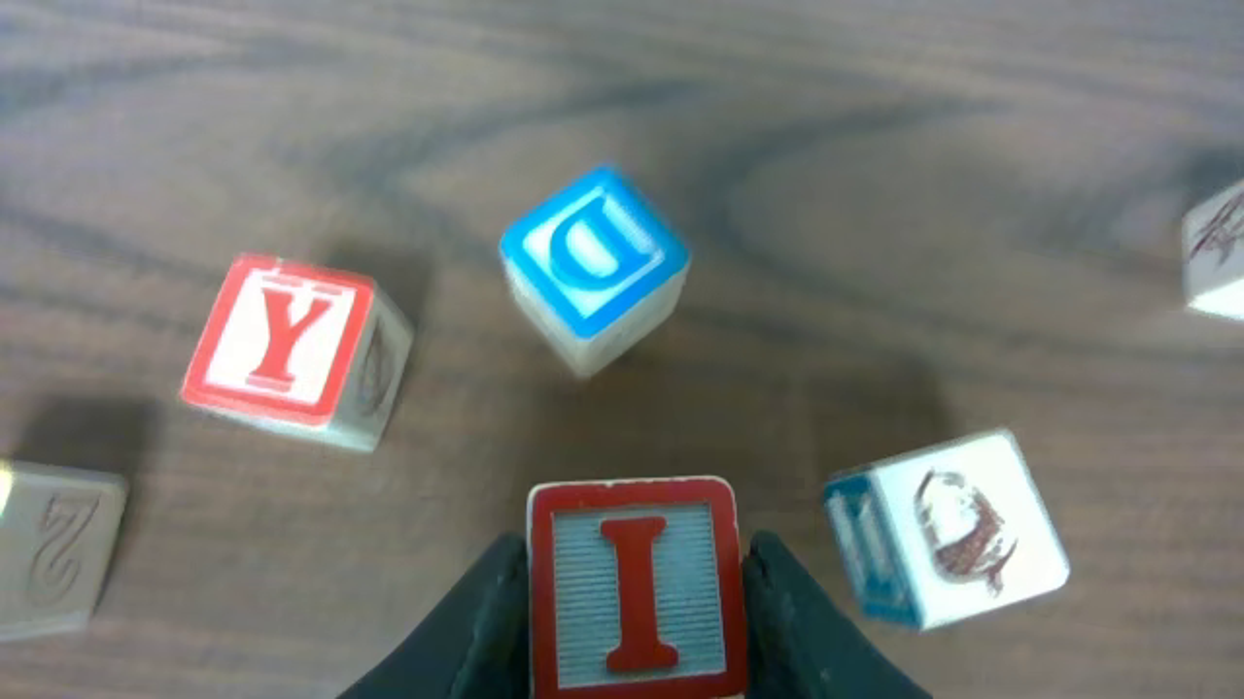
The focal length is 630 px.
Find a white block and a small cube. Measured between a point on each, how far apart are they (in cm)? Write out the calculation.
White block: at (1215, 220), depth ~ 16.6 cm
Small cube: at (63, 503), depth ~ 12.3 cm
Difference across the image ~ 27.5 cm
Depth difference = 16.6 - 12.3 = 4.3 cm
Distance = sqrt(difference across the image**2 + depth difference**2) = sqrt(27.5**2 + 4.3**2) = 27.8 cm
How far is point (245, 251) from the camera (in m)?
0.157
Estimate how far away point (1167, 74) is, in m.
0.190
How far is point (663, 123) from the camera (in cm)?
17.5
